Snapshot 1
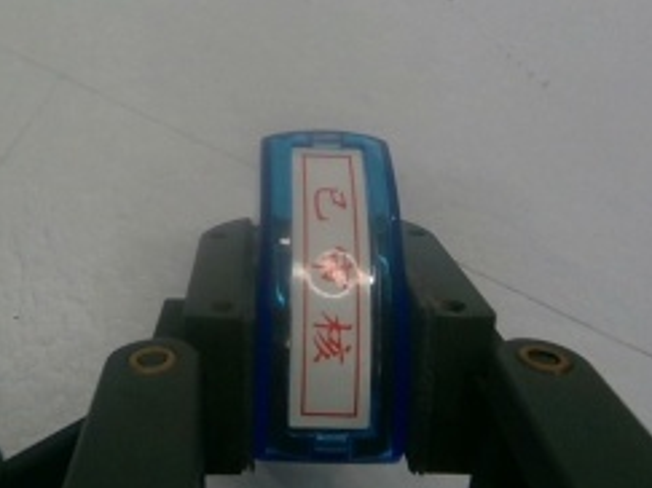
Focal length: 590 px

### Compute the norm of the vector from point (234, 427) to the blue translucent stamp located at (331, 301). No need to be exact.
1 inch

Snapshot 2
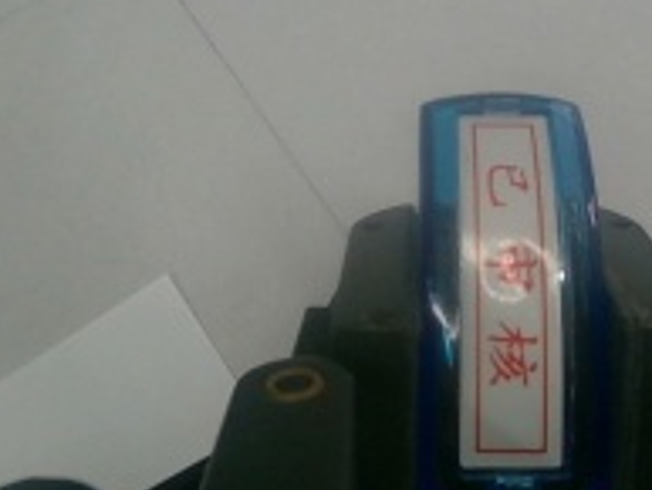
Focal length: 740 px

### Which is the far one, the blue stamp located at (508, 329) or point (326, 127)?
Point (326, 127)

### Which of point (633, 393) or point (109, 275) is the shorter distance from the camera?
Point (633, 393)

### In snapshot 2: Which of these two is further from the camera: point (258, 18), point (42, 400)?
Point (258, 18)

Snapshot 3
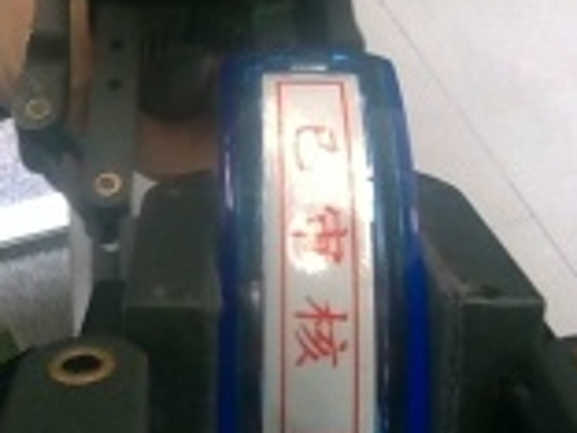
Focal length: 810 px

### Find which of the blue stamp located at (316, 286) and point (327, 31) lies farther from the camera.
Point (327, 31)

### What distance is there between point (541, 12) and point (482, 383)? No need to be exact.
17 inches

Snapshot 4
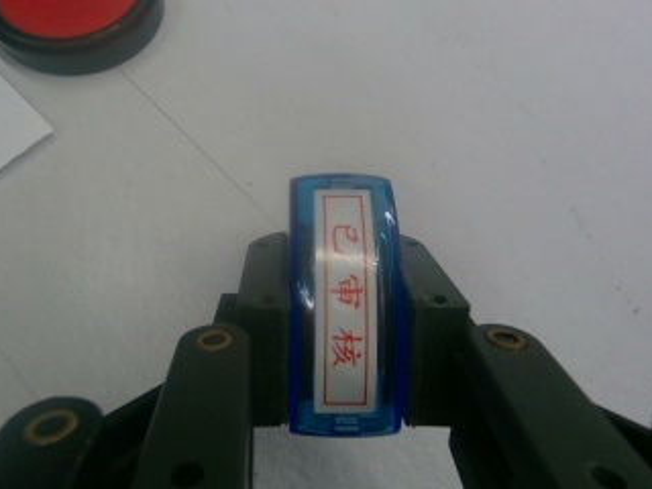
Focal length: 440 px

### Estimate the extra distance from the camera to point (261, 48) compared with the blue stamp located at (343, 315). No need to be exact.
4 inches

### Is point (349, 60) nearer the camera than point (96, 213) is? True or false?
False

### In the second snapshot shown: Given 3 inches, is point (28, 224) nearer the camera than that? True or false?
False

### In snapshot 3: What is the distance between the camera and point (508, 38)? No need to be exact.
18 inches

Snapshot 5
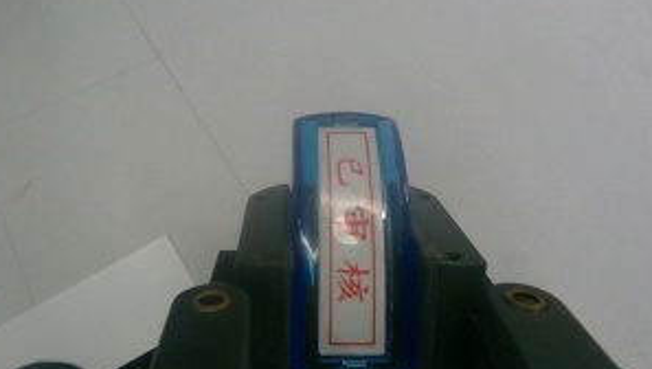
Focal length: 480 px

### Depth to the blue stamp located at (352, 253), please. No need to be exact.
3 inches

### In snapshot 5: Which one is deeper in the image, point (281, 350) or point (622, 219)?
Point (622, 219)

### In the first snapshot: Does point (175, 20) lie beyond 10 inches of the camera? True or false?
False

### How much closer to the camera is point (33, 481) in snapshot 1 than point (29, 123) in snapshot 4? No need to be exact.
4 inches

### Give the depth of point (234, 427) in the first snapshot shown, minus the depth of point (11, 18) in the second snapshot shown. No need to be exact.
-5 inches

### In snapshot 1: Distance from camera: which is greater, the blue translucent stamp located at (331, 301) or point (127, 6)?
Point (127, 6)

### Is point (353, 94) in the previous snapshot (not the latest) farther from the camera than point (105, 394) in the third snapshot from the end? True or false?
True

